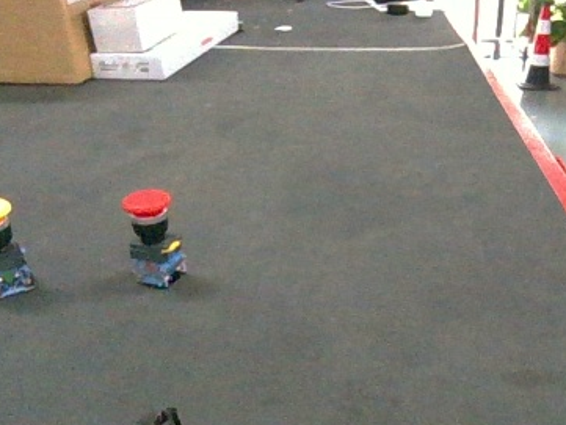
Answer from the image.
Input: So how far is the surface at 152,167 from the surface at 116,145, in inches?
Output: In the real scene, the surface at 152,167 and the surface at 116,145 are separated by 4.4 inches, point to point.
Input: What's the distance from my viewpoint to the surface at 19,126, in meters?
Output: The surface at 19,126 appears at a camera distance of 1.037 meters.
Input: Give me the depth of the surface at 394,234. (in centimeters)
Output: The surface at 394,234 lies at roughly 64.4 centimeters from the camera.
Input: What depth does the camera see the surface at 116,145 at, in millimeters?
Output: Relative to the camera, the surface at 116,145 sits at a depth of 936 millimeters.
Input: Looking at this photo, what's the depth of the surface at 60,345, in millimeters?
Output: The distance from the camera to the surface at 60,345 is 493 millimeters.
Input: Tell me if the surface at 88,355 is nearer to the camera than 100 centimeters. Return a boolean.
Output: true
